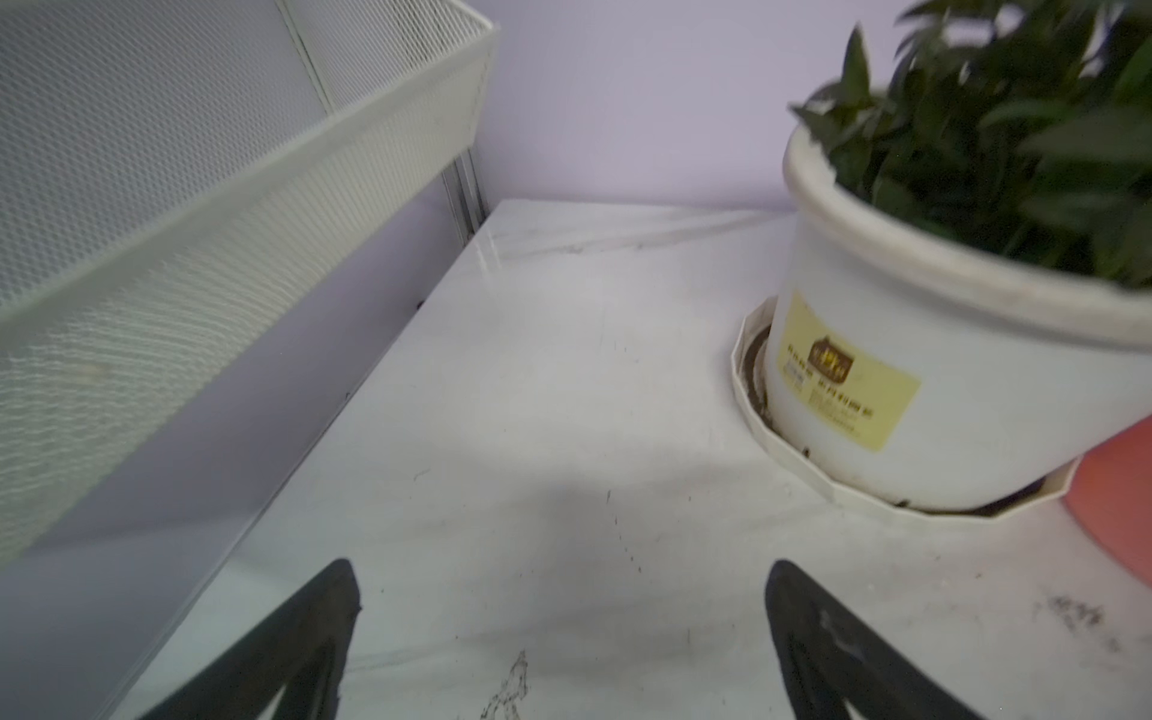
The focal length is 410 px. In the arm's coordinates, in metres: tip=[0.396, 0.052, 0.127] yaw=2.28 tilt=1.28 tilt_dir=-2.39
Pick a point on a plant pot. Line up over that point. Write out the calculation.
Plant pot: at (903, 386)
Spot straight below the gripper: (596, 690)
Error right in the picture ≈ 0.127 m
Error up in the picture ≈ 0.070 m
Picture right, in the arm's axes = (cos(yaw), sin(yaw)) = (cos(2.28), sin(2.28)) = (-0.651, 0.759)
Picture up, in the arm's axes = (-sin(yaw), cos(yaw)) = (-0.759, -0.651)
Move = error right × picture right + error up × picture up = 0.127 × (-0.651, 0.759) + 0.070 × (-0.759, -0.651) = (-0.136, 0.051) m
Goal = tip + move = (0.396, 0.052) + (-0.136, 0.051) = (0.260, 0.103) m
Distance to move = √((-0.136)² + 0.051²) = 0.145 m
Lined up before moving (within 0.02 m)? 0.145 ≥ 0.02, so no
